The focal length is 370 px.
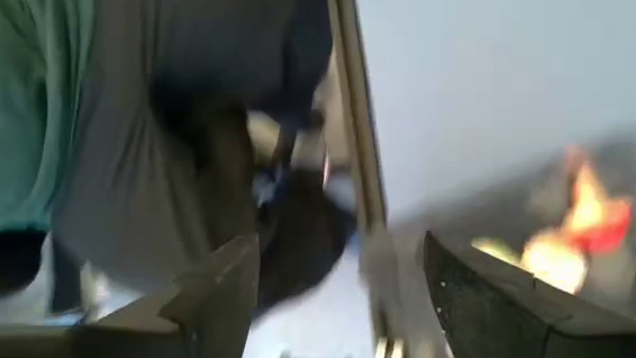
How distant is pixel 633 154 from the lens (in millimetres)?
191

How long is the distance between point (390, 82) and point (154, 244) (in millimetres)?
229

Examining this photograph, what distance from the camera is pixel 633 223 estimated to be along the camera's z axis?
19.1 centimetres

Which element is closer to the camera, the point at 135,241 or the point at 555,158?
the point at 555,158

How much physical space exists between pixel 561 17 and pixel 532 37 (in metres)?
0.016

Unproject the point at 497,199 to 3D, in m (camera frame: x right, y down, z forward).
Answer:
(0.110, 0.013, 0.223)

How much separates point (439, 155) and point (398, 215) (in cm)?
4.9

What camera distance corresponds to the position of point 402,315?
0.251 m

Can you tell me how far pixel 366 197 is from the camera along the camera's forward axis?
0.871 feet

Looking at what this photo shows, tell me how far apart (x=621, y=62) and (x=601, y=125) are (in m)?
0.033

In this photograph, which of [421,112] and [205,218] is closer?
[421,112]

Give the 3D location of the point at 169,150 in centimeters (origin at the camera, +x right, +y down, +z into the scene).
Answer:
(-12.6, -2.4, 31.0)

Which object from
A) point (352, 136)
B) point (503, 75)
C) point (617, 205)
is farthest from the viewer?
point (352, 136)

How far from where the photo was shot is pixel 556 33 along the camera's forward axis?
0.206 meters

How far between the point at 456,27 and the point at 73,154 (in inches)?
12.19

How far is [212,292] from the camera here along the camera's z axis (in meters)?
0.068

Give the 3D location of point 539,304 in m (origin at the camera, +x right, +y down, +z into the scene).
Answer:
(0.040, 0.023, 0.065)

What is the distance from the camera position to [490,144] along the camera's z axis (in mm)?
225

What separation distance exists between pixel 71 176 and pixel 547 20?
363 mm

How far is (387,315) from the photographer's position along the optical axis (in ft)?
0.829

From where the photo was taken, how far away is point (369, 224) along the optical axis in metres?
0.263

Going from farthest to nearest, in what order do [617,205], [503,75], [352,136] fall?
1. [352,136]
2. [503,75]
3. [617,205]

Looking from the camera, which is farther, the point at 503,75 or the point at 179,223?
the point at 179,223
